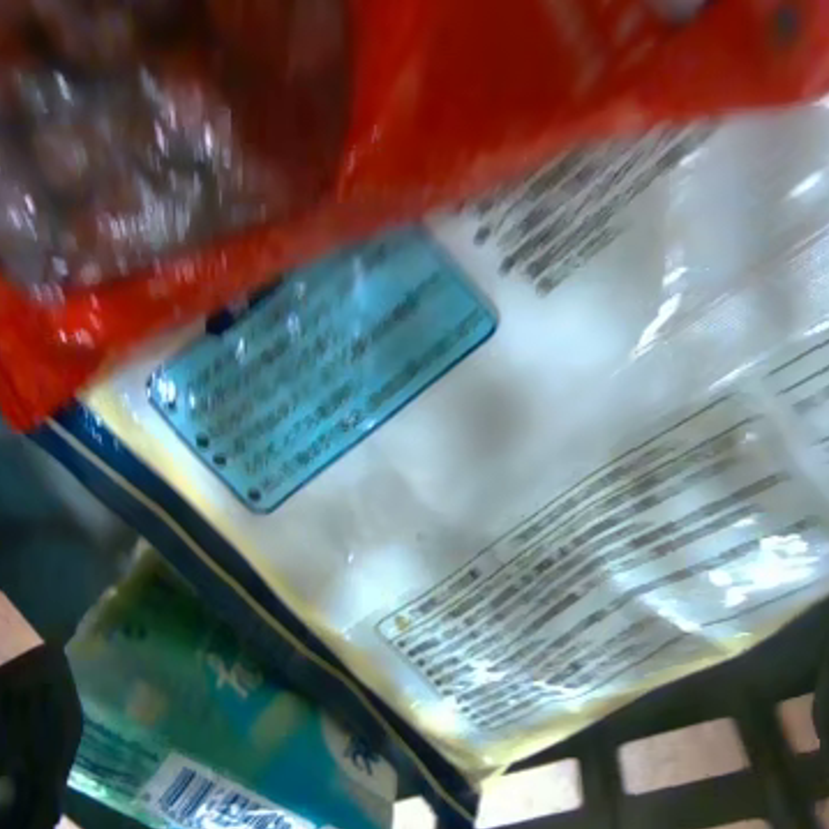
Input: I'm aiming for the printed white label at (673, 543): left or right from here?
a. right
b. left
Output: a
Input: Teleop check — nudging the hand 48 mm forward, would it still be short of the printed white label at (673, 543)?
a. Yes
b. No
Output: b
